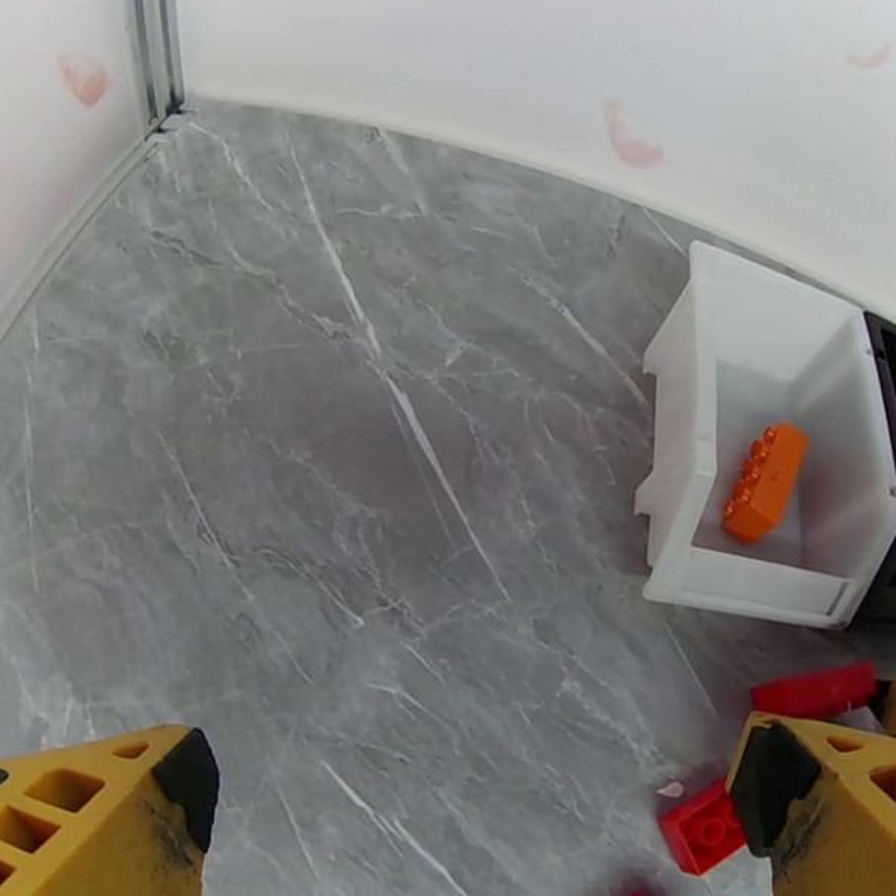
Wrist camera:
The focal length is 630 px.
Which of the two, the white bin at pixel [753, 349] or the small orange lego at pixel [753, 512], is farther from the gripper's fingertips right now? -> white bin
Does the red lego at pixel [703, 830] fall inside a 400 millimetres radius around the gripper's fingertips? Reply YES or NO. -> YES.
